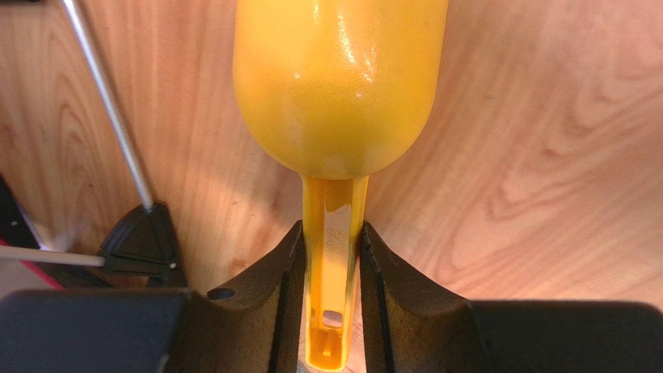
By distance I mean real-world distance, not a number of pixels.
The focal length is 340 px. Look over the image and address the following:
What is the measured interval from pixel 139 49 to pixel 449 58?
127 mm

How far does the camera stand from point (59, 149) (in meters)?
0.198

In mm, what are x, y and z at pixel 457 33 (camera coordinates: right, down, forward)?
(37, -47, 101)

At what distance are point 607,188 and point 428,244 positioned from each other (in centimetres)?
6.5

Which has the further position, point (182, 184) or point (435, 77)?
point (182, 184)

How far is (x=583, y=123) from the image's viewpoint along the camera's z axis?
102mm

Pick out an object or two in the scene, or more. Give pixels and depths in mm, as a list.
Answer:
- yellow scoop (339, 77): 84 mm

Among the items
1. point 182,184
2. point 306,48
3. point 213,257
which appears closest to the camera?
point 306,48

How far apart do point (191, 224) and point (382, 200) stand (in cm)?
11.5

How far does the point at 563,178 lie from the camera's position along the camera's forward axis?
11.3 cm

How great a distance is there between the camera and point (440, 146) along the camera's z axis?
121 millimetres

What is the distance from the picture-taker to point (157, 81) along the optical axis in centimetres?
14.8

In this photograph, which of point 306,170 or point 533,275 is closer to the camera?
point 306,170

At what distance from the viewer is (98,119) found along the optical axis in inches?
6.82

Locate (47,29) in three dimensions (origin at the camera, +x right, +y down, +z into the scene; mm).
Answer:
(-132, -74, 153)

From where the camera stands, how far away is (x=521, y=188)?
0.119m

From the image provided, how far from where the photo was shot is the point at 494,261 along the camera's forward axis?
13.9 cm

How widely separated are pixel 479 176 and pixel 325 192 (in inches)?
2.22
